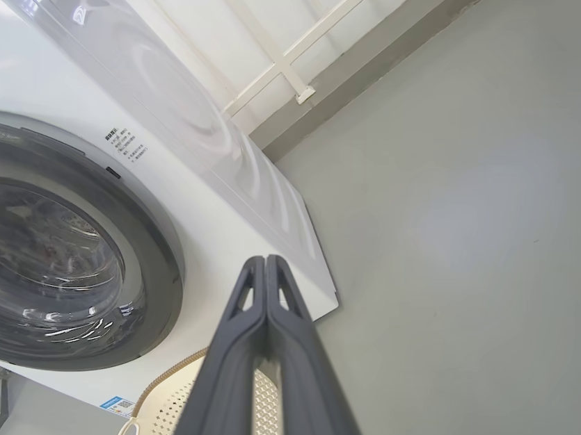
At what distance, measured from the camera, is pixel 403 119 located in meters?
0.92

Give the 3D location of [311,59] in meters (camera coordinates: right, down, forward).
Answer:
(0.072, -0.559, 1.200)

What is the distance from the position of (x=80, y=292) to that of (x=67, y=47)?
1.356ft

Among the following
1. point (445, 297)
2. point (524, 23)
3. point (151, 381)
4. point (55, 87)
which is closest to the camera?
point (55, 87)

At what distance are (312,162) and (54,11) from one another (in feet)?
2.66

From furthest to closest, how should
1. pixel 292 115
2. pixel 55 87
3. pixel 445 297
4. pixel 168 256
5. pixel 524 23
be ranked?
pixel 292 115 → pixel 524 23 → pixel 445 297 → pixel 168 256 → pixel 55 87

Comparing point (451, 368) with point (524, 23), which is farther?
point (524, 23)

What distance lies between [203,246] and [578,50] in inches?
31.33

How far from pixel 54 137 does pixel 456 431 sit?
0.59m

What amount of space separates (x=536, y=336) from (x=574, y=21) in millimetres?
698

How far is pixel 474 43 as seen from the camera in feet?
3.05

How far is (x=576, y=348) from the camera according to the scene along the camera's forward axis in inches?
16.00

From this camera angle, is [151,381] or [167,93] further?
[151,381]

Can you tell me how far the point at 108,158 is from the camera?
0.40m

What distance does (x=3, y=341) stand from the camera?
0.52 m

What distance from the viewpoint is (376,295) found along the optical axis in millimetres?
618

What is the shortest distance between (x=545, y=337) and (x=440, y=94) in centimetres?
64.4

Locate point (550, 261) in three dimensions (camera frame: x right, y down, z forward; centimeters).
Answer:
(34.1, 5.8, 48.2)

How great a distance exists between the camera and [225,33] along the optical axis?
1.05 meters

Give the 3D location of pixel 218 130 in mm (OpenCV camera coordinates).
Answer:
(-130, -156, 598)

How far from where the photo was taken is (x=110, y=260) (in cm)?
52.2

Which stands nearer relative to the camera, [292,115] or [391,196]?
[391,196]

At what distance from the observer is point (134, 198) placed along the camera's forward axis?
39.4 cm
